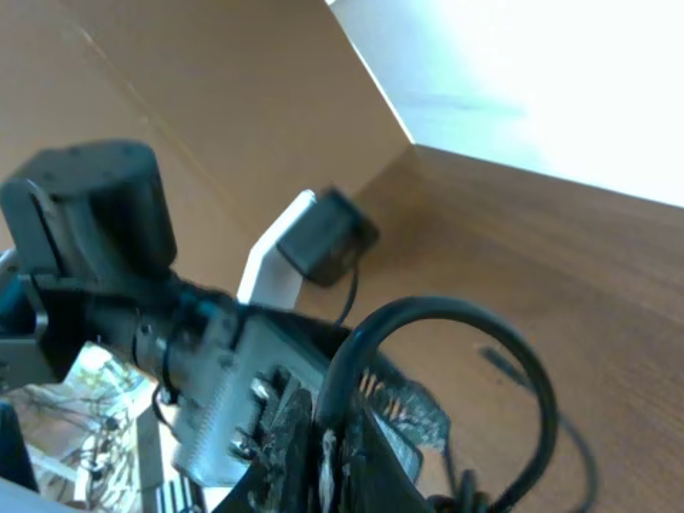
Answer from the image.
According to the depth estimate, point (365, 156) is 106.5 centimetres from the camera.
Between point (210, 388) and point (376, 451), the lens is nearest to point (376, 451).
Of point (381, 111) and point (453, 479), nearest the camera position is point (453, 479).
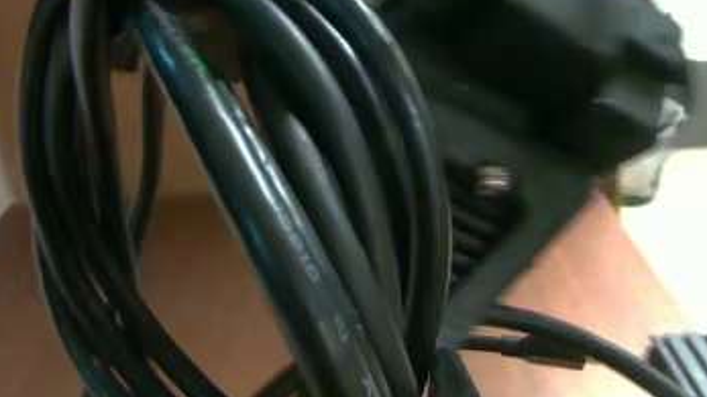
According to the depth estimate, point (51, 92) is 10.2 centimetres from the camera.
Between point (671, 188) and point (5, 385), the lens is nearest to point (5, 385).
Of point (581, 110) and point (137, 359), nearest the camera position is point (137, 359).
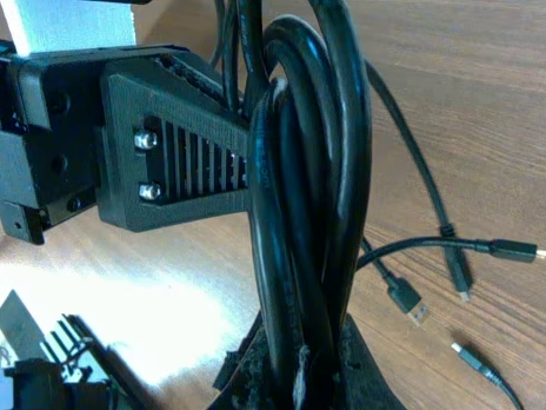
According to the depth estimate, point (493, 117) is 44.3 centimetres from the camera.
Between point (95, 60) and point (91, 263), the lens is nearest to point (95, 60).
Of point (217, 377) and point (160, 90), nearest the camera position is point (160, 90).
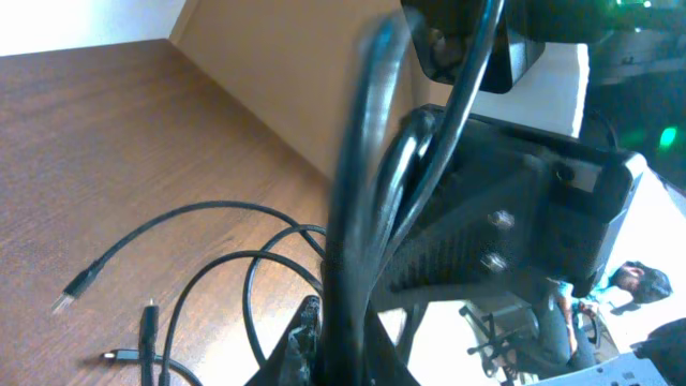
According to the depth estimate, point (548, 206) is 12.9 centimetres from the camera.
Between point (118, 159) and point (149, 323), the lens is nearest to point (149, 323).
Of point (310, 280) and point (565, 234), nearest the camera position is point (565, 234).
